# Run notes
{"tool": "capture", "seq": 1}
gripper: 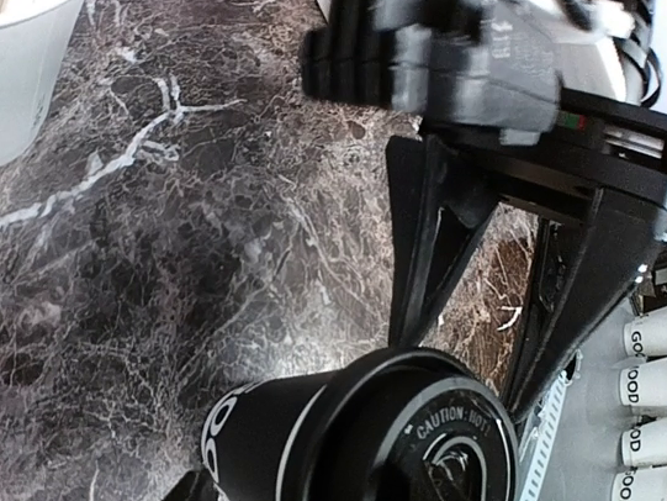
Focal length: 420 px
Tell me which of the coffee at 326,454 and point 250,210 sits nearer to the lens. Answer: the coffee at 326,454
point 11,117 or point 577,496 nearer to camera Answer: point 11,117
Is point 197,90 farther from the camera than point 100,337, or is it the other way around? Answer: point 197,90
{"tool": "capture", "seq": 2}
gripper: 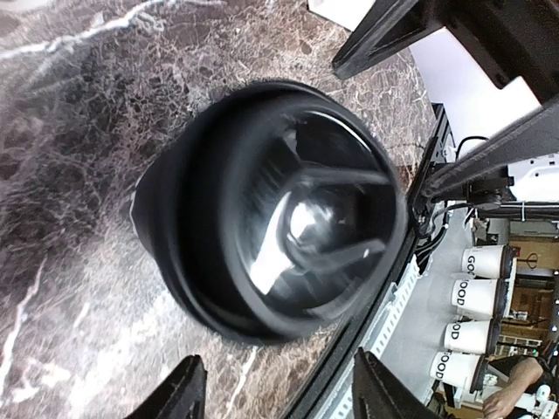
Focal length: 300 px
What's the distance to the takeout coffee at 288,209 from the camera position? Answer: 7.9 centimeters
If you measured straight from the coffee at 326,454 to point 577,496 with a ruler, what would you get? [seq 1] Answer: 50.3 centimeters
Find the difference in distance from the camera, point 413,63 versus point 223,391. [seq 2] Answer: 23.9 centimeters
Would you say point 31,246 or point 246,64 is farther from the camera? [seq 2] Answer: point 246,64
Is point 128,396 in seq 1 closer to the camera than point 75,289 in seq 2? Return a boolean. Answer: false
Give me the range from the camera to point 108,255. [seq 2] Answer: 15.3 centimeters
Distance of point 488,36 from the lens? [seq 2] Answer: 10.5 centimeters
